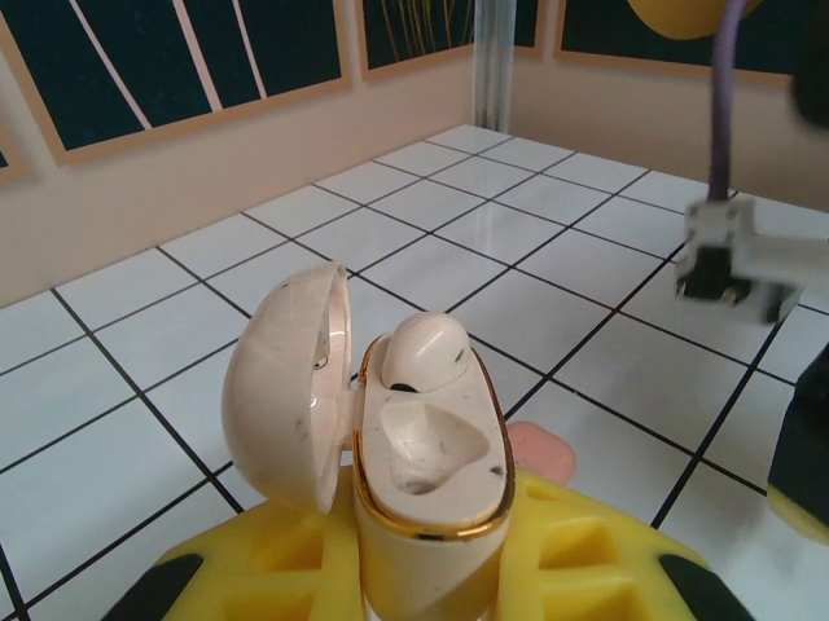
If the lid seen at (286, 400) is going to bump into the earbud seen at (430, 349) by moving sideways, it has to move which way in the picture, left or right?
right

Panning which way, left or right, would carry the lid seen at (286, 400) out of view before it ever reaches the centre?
right

